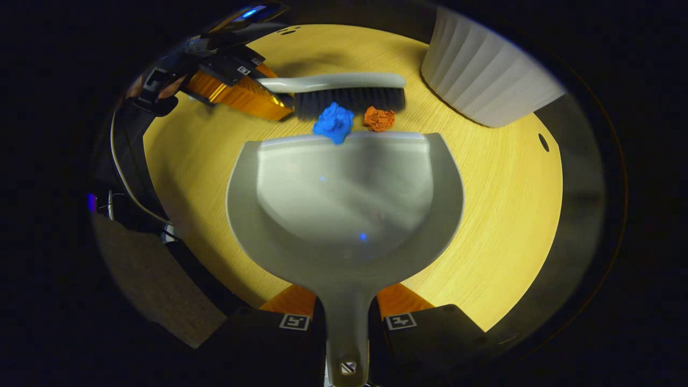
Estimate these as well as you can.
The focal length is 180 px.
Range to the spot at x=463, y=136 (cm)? Roughly 18.4 centimetres.
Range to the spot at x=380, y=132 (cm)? Roughly 17.6 centimetres.
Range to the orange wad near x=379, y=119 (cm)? Roughly 17.2 centimetres.
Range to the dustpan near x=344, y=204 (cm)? Roughly 17.4 centimetres.
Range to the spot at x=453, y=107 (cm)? Roughly 18.7 centimetres.
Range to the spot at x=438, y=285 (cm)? Roughly 16.2 centimetres.
